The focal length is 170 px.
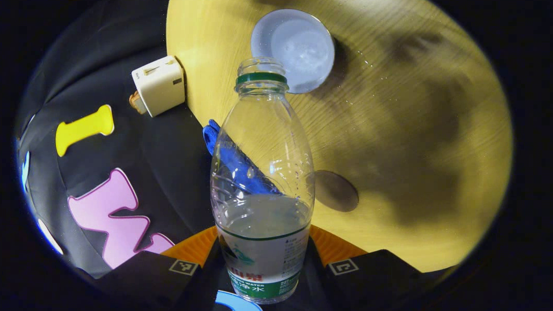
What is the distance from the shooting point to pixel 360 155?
192 millimetres

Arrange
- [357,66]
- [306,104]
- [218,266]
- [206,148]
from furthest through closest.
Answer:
[206,148]
[306,104]
[357,66]
[218,266]

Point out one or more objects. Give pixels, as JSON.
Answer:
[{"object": "teacup", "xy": [292, 48]}, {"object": "water bottle", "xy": [261, 177]}]

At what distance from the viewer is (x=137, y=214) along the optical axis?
29.8 centimetres

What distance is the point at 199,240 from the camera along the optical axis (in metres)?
0.091

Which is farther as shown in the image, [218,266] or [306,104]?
[306,104]

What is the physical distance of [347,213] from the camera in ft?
0.909

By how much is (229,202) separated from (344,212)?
0.885 ft

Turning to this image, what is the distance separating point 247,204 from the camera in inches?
3.08

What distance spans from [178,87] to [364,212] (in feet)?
2.009

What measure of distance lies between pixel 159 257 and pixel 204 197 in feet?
1.287

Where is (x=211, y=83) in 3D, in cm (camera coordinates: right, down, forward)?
(-14.5, -18.5, 32.3)

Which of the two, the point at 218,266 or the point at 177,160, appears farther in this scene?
the point at 177,160

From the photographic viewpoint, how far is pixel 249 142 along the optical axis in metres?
0.078

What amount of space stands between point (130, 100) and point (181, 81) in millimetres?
207

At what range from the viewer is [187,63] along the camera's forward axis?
1.115ft

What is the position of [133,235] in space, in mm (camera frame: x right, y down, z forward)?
(-365, 248, 260)

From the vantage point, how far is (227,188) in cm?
8.1
